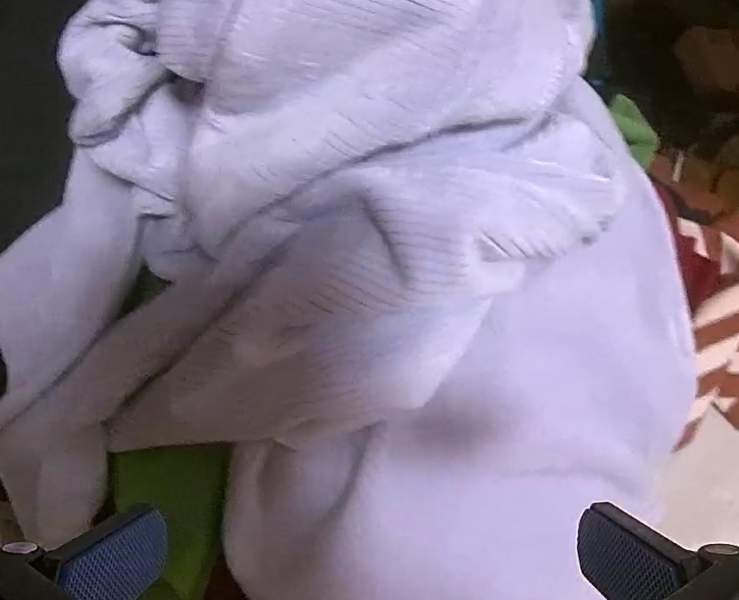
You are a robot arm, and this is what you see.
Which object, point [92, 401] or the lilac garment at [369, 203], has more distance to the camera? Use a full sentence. Of the pair point [92, 401] and the lilac garment at [369, 203], the one farther out is point [92, 401].
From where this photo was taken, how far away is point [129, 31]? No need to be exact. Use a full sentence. Seen from the camera, point [129, 31] lies at a depth of 26 centimeters.
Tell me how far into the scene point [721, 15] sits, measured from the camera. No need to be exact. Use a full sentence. Along the camera's viewing axis, point [721, 15] is 82 centimeters out.
